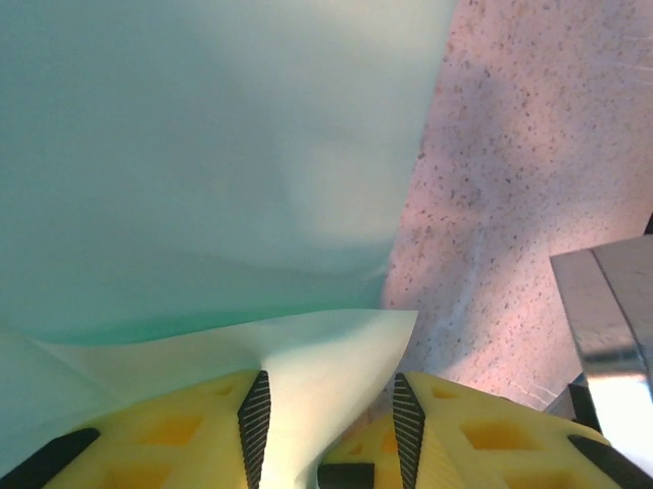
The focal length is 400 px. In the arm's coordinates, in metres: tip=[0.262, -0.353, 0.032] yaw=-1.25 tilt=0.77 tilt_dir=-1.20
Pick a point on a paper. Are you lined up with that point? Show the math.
Paper: at (207, 155)
Where the gripper would land, going straight down: (284, 352)
Gap right in the picture ≈ -0.014 m
Gap up in the picture ≈ 0.054 m
Picture right, in the arm's axes = (cos(yaw), sin(yaw)) = (cos(-1.25), sin(-1.25)) = (0.315, -0.949)
Picture up, in the arm's axes = (-sin(yaw), cos(yaw)) = (0.949, 0.315)
Move = gap right × picture right + gap up × picture up = -0.014 × (0.315, -0.949) + 0.054 × (0.949, 0.315) = (0.047, 0.030) m
New position = tip + move = (0.262, -0.353) + (0.047, 0.030) = (0.309, -0.323) m
Distance to move = √(0.047² + 0.030²) = 0.056 m
Lined up (within 0.02 m)? 0.056 ≥ 0.02, so no
